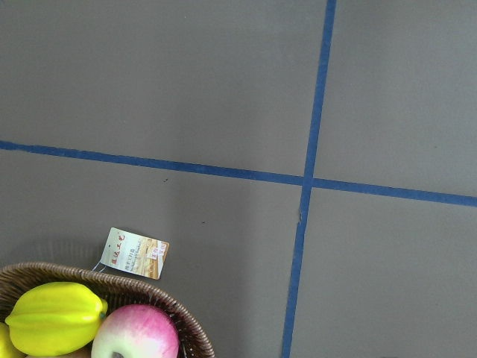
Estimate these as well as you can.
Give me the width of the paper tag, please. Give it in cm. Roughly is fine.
4 centimeters
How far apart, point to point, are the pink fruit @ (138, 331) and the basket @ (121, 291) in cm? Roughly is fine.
6 centimeters
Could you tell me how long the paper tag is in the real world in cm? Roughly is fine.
7 centimeters
